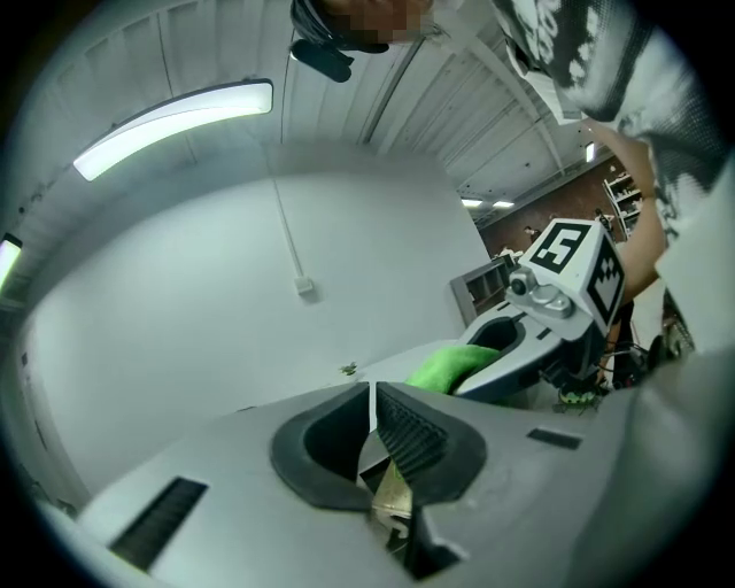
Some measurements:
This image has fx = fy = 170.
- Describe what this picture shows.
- A fisheye view from a gripper shows its dark jaws in front, a second gripper holding something bright green, and a person's arm at the right.
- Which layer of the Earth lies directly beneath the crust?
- The mantle
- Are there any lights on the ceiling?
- Yes, there are.
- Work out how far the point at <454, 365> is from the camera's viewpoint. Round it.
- 5 inches.
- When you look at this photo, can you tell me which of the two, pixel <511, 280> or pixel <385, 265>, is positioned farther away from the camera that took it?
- Pixel <385, 265>.
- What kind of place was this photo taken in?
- It was taken indoors, in a large room with pale walls and a ribbed ceiling.
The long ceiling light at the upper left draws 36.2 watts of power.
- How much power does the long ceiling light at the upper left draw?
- It draws 36.2 watts.
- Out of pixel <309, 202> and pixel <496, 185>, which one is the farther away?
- Pixel <496, 185>.
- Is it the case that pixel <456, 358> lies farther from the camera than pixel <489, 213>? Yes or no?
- No.
